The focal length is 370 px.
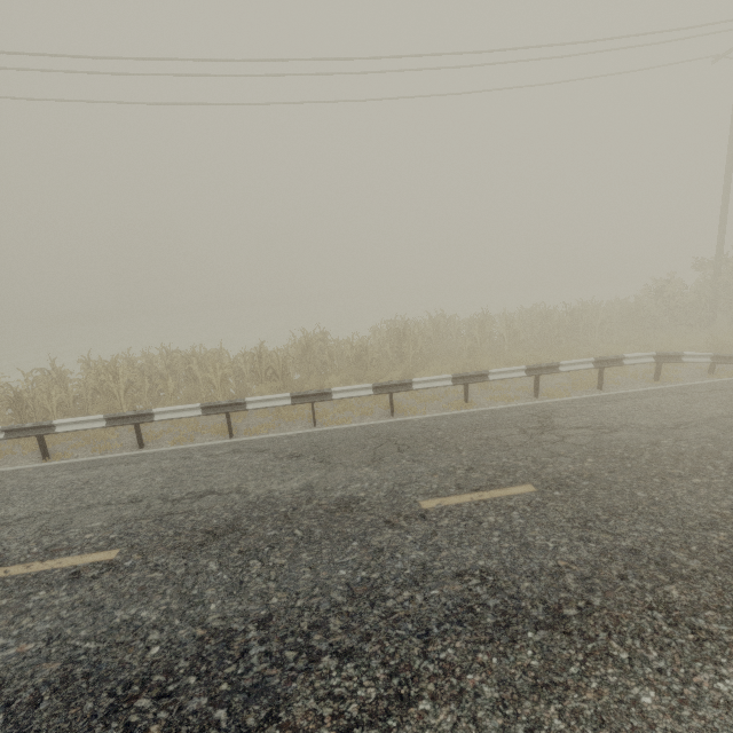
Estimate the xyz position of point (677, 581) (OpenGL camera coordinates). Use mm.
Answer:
(3243, -2240, -3822)

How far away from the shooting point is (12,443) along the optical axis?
9.51 m

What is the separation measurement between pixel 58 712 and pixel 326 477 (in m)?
3.89

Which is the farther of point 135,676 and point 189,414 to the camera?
point 189,414

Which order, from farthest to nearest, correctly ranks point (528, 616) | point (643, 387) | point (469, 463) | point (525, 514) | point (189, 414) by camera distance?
point (643, 387)
point (189, 414)
point (469, 463)
point (525, 514)
point (528, 616)

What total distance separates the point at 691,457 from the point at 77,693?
334 inches

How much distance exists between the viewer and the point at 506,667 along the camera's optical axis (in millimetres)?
3133

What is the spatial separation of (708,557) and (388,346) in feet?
35.4

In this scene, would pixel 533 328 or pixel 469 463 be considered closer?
pixel 469 463

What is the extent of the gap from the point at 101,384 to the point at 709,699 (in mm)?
13097

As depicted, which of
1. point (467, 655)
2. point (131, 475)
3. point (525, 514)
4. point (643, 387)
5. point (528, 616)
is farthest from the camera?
point (643, 387)

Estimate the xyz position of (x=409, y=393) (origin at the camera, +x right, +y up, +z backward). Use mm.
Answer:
(1325, -830, -11305)

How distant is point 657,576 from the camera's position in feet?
12.8

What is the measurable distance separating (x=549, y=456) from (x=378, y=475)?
9.93ft

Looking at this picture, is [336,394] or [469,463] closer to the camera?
[469,463]

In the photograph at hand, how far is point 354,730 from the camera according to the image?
109 inches

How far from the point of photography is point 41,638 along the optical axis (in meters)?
3.66

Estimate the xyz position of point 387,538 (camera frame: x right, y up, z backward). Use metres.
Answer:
(0.27, -2.21, -4.70)

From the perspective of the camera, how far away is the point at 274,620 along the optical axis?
3.69m

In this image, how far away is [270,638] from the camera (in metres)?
3.51

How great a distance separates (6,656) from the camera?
3498 millimetres

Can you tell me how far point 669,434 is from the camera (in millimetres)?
6926

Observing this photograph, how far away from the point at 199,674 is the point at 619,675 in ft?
11.7
